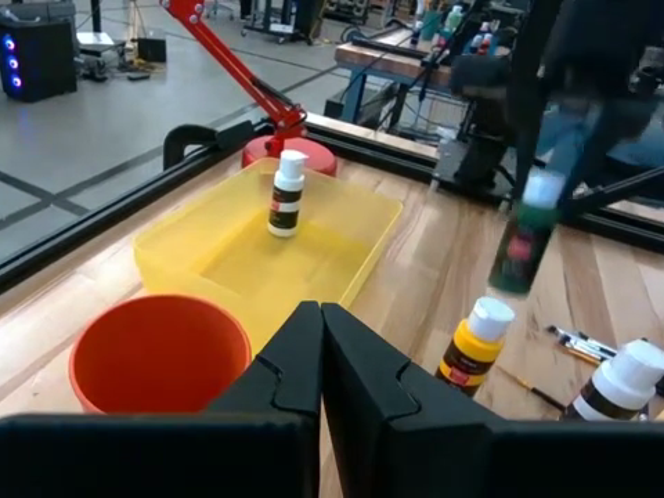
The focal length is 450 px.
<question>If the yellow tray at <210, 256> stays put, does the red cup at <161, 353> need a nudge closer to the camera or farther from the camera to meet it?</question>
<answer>farther</answer>
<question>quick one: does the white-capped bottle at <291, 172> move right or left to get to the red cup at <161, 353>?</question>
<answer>left</answer>
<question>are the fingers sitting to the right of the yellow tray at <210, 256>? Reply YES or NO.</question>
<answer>YES</answer>
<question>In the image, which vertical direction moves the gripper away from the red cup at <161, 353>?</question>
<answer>up</answer>
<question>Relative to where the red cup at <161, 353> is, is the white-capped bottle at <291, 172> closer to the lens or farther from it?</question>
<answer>farther</answer>
